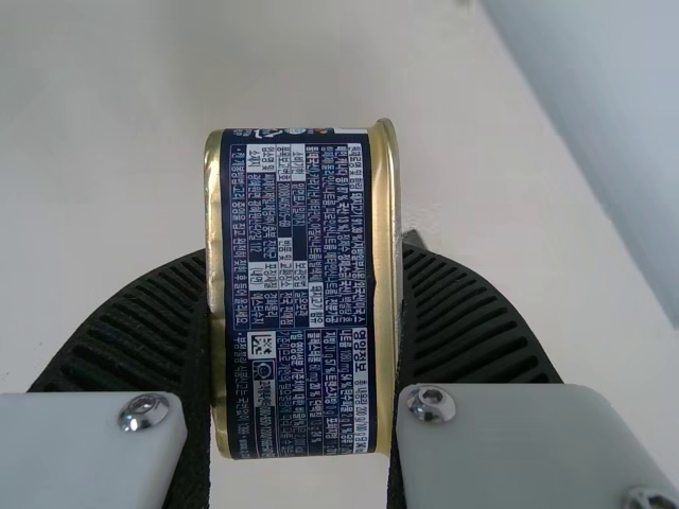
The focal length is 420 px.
> Width across the can, please.
about 0.044 meters
> What's the physical length of the can?
about 0.075 meters
